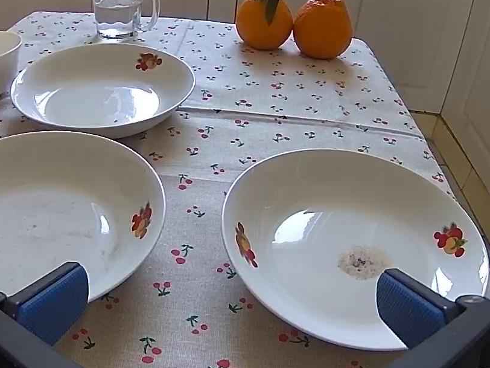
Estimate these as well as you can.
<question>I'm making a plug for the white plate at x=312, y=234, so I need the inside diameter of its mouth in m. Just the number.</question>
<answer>0.163</answer>
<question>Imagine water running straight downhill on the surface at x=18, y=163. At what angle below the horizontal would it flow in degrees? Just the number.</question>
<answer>38</answer>
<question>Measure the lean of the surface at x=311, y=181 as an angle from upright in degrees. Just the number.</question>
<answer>52</answer>
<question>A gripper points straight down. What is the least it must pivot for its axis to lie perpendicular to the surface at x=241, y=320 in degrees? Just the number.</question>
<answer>0</answer>
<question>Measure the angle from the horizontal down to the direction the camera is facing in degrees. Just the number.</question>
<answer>37</answer>
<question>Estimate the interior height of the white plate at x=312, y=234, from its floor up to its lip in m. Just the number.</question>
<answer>0.025</answer>
